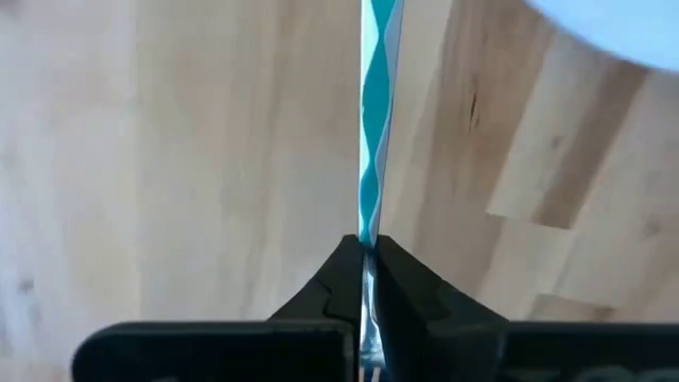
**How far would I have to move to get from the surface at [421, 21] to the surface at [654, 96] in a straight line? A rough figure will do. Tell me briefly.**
Roughly 11 centimeters in a straight line.

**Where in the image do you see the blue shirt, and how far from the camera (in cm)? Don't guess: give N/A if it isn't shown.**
N/A

